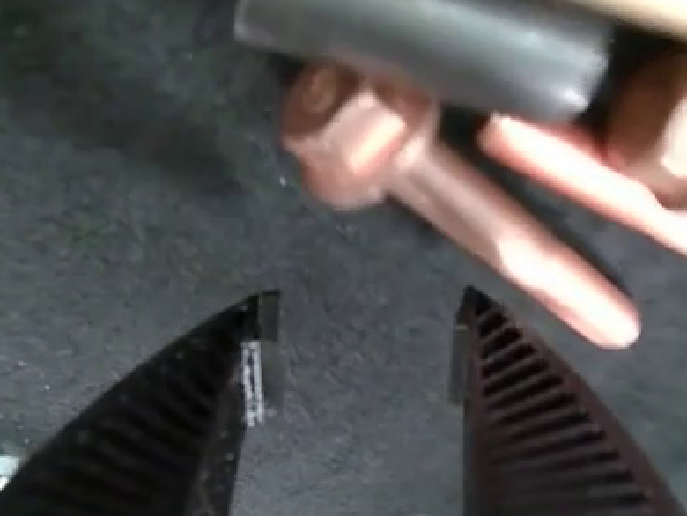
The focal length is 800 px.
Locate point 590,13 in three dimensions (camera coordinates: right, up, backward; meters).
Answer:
(0.025, 0.025, -0.081)

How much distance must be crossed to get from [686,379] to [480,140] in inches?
3.42

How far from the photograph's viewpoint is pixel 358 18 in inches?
3.24

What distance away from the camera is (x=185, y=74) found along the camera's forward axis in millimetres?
109

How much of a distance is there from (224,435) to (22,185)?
0.199 feet

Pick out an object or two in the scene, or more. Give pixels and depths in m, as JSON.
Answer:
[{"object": "grey sleeve", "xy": [414, 11], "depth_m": 0.081}]

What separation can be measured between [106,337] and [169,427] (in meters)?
0.09

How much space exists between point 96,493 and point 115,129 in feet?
0.18

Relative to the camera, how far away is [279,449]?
0.23m

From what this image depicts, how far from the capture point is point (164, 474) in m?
0.09

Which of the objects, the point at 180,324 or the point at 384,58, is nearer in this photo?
the point at 384,58

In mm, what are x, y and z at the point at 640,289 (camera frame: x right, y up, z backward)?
(52, -5, -140)

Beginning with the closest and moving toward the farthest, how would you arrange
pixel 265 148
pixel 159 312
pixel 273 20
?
1. pixel 273 20
2. pixel 265 148
3. pixel 159 312

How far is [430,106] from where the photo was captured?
97mm

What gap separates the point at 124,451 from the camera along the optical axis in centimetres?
9.7

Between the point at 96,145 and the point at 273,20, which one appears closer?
the point at 273,20

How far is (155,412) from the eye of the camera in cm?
10.4

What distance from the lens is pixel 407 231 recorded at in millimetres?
133
